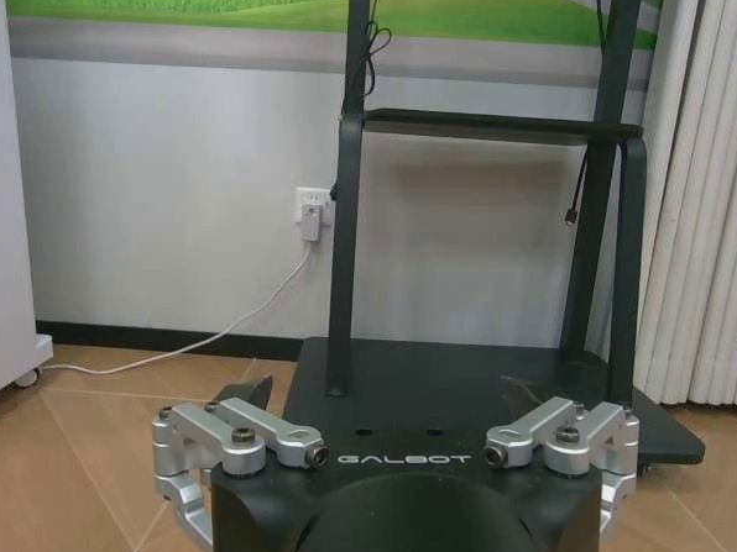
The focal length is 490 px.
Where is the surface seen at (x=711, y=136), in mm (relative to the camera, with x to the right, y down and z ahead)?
(676, -276, 952)

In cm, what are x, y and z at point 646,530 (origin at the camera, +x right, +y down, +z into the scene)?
(40.9, 37.6, 71.3)

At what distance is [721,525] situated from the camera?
735 millimetres

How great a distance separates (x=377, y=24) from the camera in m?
1.050

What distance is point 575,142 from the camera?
97.6 cm

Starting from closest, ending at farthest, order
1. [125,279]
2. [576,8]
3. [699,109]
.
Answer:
[699,109] → [576,8] → [125,279]

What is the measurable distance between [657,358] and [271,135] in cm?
98.6

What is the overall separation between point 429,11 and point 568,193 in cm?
51.4

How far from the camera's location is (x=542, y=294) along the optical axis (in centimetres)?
118.4

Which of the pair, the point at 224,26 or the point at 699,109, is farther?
the point at 224,26

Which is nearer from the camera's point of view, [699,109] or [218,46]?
[699,109]

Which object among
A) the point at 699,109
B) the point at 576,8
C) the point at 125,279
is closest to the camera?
the point at 699,109

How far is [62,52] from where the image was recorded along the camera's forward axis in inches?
42.47

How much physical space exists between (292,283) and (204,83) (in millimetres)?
502

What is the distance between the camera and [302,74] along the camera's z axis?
3.549 ft

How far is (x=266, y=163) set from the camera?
1127 millimetres

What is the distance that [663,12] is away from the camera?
3.239 ft

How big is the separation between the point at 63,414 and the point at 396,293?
2.432ft

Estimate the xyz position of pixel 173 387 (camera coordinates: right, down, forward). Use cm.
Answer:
(-42.6, 24.4, 105.4)

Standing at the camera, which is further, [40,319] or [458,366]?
[40,319]

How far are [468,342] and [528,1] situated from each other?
789mm

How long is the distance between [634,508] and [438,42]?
3.177 ft

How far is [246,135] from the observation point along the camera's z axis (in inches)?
43.82
